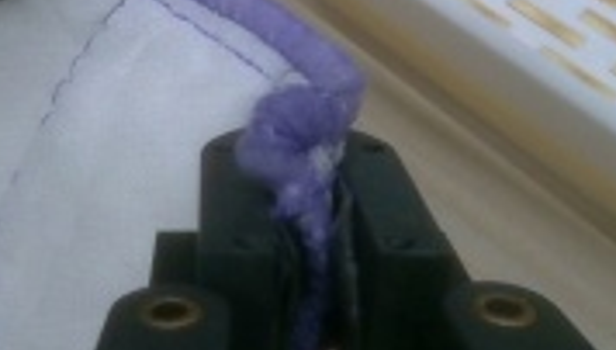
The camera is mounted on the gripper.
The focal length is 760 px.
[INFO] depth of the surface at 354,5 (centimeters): 21.2
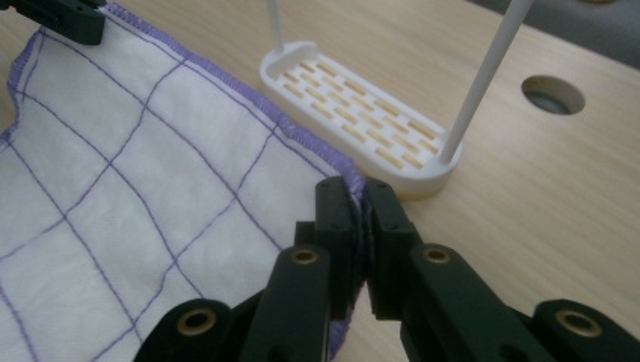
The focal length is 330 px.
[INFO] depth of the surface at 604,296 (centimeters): 18.1
